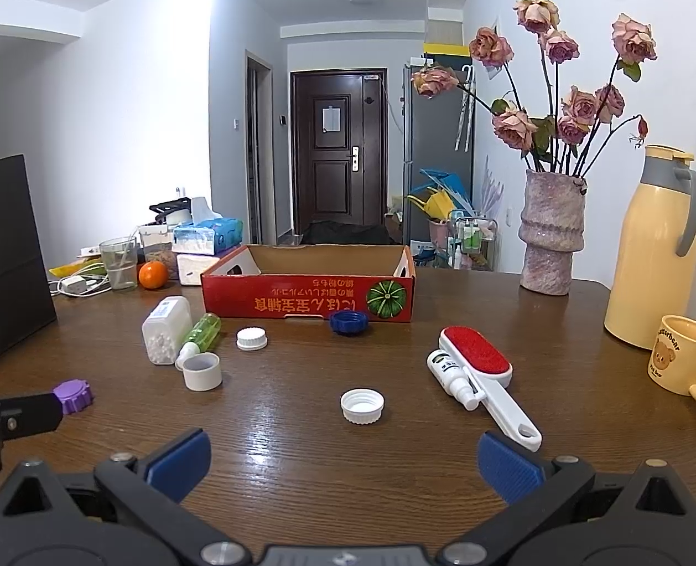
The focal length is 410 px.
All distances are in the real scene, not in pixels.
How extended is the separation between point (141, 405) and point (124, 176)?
3205 millimetres

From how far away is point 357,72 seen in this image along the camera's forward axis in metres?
4.54

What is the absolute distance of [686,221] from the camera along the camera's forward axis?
0.44m

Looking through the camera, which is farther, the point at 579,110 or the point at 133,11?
the point at 133,11

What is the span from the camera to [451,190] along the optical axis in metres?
2.55

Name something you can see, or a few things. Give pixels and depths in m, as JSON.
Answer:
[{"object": "small white spray bottle", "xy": [451, 377], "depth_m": 0.407}, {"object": "red cardboard box", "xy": [309, 293], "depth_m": 0.604}, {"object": "red lint brush", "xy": [483, 374], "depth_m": 0.411}]

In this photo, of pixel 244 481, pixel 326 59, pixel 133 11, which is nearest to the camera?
pixel 244 481

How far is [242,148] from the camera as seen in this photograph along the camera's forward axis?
355.5 centimetres

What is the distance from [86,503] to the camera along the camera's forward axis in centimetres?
6.8

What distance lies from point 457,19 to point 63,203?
158.00 inches

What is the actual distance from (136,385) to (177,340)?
7.9cm

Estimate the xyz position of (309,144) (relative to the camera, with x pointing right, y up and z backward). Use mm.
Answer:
(-467, 1721, -4886)

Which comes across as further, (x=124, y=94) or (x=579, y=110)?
(x=124, y=94)

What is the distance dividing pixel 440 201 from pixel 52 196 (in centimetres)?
343.4

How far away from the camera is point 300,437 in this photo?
353mm

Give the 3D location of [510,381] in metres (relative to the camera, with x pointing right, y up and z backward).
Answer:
(0.188, -0.110, -0.439)

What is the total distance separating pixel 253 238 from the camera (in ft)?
13.19

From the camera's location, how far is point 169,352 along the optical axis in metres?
0.48
